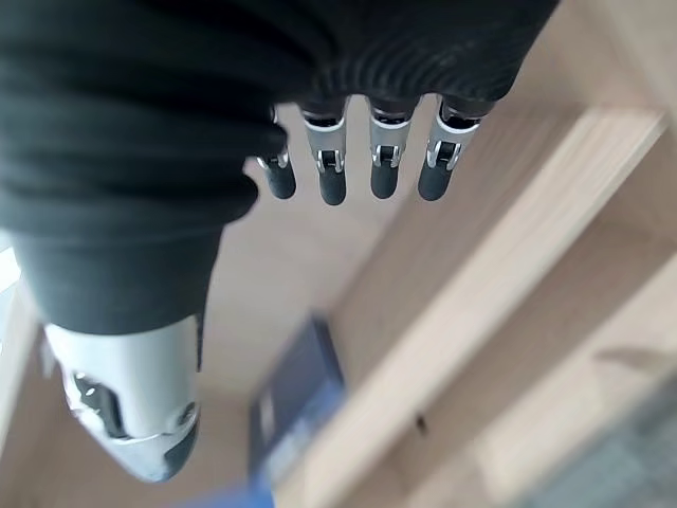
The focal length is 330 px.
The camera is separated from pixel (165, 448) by 8.6 cm.
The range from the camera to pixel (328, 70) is 6.3 cm.
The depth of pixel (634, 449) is 56.2 cm.
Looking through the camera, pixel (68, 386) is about 7.2 cm away.
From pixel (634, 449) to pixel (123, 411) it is 80.8 cm.
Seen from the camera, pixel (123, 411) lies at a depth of 7.3 cm.
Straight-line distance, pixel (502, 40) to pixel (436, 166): 9.4 cm.
